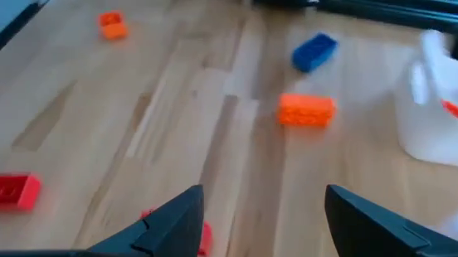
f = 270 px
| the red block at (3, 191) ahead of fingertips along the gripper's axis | 117mm |
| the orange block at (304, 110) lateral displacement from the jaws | right 61mm |
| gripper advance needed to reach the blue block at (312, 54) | 297mm |
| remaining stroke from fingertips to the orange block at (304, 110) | 212mm |
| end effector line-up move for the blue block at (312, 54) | right 85mm, then up 50mm |
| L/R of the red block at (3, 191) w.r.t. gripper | left |
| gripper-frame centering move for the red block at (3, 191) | left 228mm, then down 65mm |
